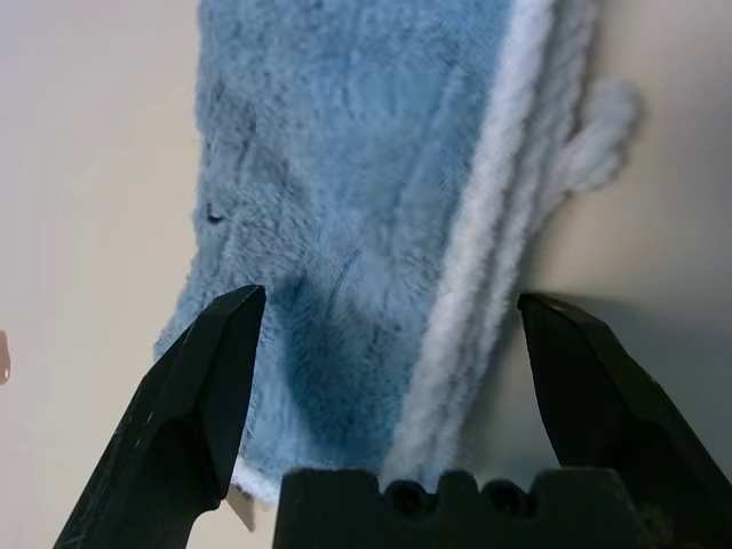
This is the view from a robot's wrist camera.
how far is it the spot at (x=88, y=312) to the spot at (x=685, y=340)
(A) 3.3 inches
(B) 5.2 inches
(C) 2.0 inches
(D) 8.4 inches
D
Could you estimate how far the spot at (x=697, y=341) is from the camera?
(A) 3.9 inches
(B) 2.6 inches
A
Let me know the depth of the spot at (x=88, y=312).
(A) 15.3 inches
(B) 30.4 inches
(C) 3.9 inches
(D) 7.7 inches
D
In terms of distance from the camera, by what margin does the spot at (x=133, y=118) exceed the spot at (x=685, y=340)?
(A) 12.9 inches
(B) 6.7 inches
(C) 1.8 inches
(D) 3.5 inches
D
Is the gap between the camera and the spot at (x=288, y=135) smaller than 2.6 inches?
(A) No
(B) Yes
A
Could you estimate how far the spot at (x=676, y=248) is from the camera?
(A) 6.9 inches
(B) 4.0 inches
B
